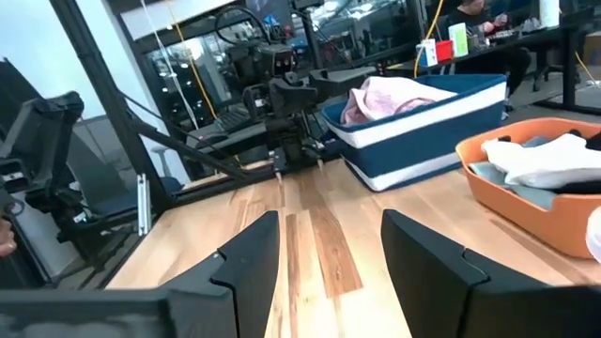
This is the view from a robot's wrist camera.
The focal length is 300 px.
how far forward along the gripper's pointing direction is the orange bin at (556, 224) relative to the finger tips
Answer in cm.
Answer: 15.6 cm.
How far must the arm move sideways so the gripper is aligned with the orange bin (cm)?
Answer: 22.9 cm to the right.
